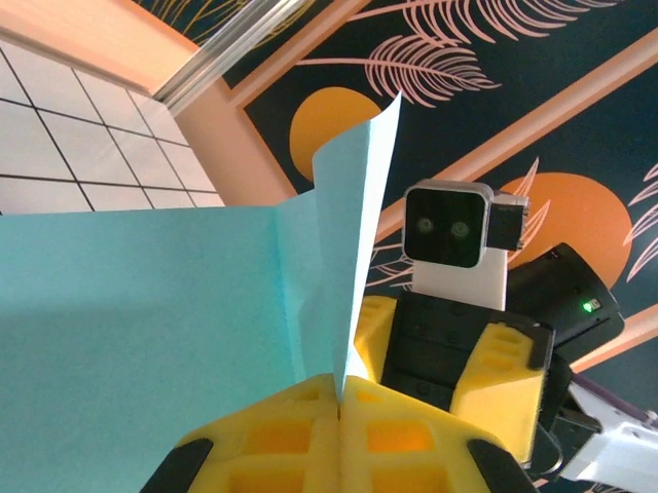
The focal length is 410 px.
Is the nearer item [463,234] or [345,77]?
[463,234]

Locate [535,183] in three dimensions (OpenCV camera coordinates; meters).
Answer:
(0.331, -0.104, 0.643)

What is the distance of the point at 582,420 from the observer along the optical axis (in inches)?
11.34

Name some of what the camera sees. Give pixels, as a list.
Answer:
- paper (155, 318)

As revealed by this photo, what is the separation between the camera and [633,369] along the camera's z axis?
63.2cm

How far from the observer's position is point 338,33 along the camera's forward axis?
0.71 metres

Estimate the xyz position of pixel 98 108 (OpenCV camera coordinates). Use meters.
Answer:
(-0.316, -0.194, 0.557)

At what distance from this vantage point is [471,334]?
0.20 meters

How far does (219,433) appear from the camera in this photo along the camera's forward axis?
0.217ft

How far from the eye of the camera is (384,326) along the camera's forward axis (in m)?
0.19

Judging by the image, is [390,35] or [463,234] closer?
[463,234]

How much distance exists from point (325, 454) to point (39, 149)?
49.1cm

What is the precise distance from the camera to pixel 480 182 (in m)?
0.66

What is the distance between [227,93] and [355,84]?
24.6 centimetres

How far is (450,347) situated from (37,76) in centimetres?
55.9

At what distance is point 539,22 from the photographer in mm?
620

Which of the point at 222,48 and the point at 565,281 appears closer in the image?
the point at 565,281

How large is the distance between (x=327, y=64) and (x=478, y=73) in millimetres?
258
